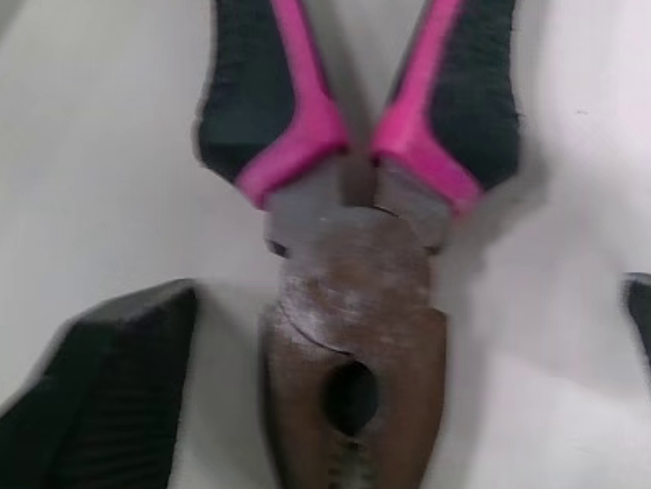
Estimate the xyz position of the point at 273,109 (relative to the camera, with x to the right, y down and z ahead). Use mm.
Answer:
(-7, -19, 90)

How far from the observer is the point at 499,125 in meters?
0.091

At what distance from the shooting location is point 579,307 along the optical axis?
0.318 ft

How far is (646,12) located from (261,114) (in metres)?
0.068

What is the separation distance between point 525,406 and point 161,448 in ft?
0.172

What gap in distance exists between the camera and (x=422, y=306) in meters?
0.085

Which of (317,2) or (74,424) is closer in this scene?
(74,424)

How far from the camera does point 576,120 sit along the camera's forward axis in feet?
0.336

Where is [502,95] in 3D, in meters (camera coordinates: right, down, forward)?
(0.026, -0.021, 0.091)

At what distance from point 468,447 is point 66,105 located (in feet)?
0.274

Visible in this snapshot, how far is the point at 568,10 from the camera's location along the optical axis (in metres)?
0.106

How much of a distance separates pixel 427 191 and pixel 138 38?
0.184ft

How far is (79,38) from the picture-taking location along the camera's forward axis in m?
0.109

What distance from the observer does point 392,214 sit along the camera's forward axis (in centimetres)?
8.9

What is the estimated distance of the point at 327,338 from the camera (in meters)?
0.084

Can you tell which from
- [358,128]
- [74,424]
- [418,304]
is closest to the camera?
[74,424]

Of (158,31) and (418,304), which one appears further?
(158,31)

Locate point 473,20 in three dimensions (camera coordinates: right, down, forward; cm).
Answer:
(2.2, -3.4, 9.5)

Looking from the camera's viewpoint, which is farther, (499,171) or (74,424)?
(499,171)

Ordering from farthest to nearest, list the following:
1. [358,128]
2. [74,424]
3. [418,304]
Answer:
[358,128] → [418,304] → [74,424]

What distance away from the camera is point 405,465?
0.082 metres

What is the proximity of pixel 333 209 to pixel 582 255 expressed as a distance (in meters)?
0.041

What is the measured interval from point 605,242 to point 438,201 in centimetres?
2.9
